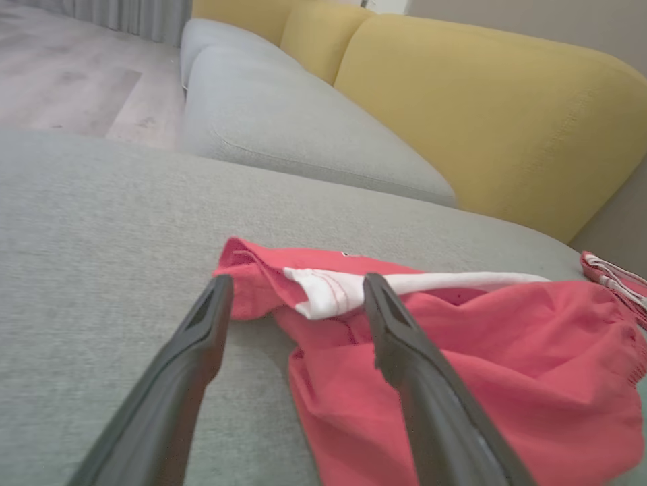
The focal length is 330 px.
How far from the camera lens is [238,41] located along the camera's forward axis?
4.953 feet

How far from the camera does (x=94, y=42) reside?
2114 millimetres

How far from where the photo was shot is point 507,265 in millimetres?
364

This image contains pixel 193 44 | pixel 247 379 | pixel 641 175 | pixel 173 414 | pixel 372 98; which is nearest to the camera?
pixel 173 414

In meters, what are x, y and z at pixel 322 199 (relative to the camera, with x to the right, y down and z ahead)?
(-0.001, -0.045, 0.345)

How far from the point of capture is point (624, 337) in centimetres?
19.8

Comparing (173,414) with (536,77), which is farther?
(536,77)

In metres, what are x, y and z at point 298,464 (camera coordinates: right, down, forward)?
(-0.010, 0.089, 0.128)

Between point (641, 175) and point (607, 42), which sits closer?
point (641, 175)

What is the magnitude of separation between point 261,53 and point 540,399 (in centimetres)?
147.5

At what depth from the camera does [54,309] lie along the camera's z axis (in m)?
0.138

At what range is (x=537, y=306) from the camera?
0.203 metres

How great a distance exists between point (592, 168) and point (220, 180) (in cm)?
78.1

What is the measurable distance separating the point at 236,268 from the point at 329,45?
171.4 cm

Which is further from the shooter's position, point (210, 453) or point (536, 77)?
point (536, 77)

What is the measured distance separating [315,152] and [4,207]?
474 mm

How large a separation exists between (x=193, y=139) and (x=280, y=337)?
1.753ft

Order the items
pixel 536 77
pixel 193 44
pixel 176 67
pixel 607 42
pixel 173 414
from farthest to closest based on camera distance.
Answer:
pixel 176 67 > pixel 193 44 > pixel 607 42 > pixel 536 77 > pixel 173 414

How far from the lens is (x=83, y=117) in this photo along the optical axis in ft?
3.836

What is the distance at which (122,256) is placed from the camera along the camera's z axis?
0.583ft

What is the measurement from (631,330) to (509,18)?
51.77 inches

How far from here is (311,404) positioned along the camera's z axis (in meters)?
0.127

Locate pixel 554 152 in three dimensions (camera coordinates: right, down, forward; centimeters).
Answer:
(45.3, -17.8, 68.1)
